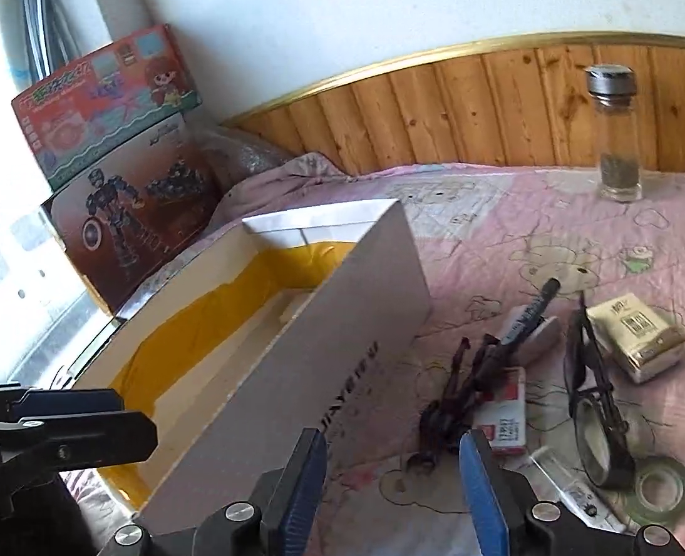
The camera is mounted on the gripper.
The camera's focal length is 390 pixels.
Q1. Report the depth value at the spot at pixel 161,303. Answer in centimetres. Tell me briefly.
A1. Roughly 37.9 cm from the viewpoint.

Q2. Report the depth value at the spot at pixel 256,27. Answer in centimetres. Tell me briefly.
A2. Roughly 73.4 cm from the viewpoint.

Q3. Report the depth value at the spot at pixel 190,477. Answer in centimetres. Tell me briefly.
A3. Roughly 17.0 cm from the viewpoint.

